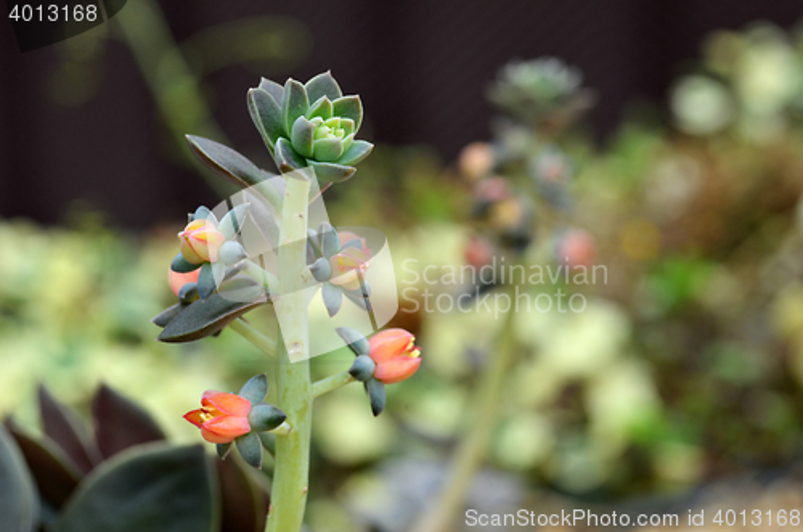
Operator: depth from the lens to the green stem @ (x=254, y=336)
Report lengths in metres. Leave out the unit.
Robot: 0.23
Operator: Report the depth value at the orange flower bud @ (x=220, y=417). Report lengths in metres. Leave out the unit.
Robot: 0.21
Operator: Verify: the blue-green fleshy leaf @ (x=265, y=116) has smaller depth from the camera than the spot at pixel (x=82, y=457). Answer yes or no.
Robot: Yes
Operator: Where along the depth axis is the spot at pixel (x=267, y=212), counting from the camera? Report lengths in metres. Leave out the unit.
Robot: 0.22
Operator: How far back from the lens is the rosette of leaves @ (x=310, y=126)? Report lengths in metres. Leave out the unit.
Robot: 0.21
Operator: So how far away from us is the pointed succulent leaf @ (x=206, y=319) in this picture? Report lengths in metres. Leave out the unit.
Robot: 0.21
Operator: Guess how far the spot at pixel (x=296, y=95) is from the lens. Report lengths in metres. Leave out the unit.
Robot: 0.21
